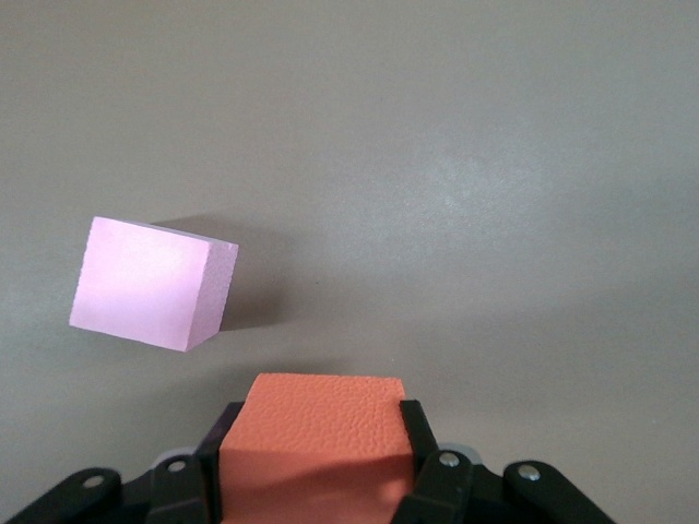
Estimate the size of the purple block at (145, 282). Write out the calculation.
Physical size ≈ 7.9 cm
Opposite edges: (82, 268), (225, 301)
Apparent size = sqrt((225 - 82)^2 + (301 - 268)^2) = 147 px
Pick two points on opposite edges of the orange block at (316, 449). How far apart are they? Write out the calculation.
Physical size ≈ 5.6 cm
Opposite edges: (220, 449), (410, 449)
Apparent size = 410 - 220 = 190 px
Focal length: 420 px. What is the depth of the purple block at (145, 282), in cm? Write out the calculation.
Depth = focal length * physical size / apparent size = 420 * 7.9 / 147 = 22.6 cm
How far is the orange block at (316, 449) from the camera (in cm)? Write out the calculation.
Depth = focal length * physical size / apparent size = 420 * 5.6 / 190 = 12.4 cm
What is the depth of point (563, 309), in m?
0.277
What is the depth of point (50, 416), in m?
0.277
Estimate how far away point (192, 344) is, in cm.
22.7
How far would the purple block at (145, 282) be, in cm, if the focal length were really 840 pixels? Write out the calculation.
Depth = focal length * physical size / apparent size = 840 * 7.9 / 147 = 45.1 cm
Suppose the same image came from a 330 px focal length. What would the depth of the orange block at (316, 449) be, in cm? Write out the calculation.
Depth = focal length * physical size / apparent size = 330 * 5.6 / 190 = 9.7 cm
